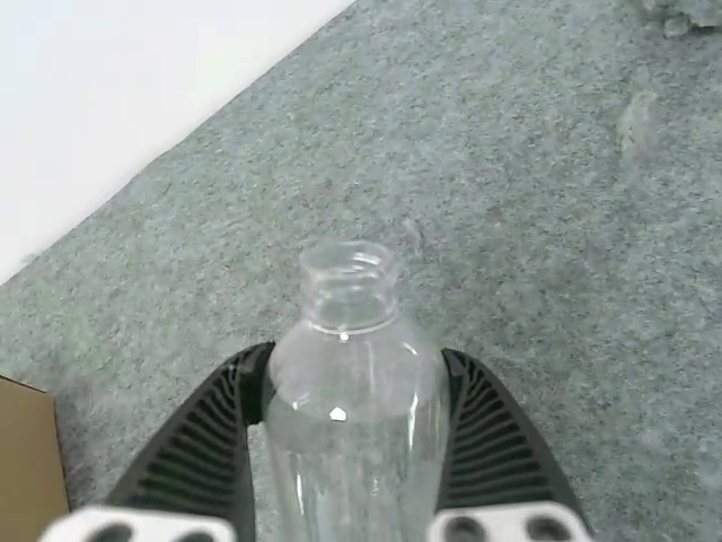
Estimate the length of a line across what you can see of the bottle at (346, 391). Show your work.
Actual size ≈ 4.3 cm
Endpoints: (264, 391), (449, 391)
Apparent size = 449 − 264 = 185 px
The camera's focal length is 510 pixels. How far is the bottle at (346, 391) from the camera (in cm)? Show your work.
Distance from the camera = focal length × actual size / apparent size = 510 × 4.3 / 185 = 11.9 cm
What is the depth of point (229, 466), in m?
0.092
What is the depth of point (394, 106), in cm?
40.2
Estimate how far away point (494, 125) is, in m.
0.356
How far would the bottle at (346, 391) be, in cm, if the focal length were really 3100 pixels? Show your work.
Distance from the camera = focal length × actual size / apparent size = 3100 × 4.3 / 185 = 72.1 cm
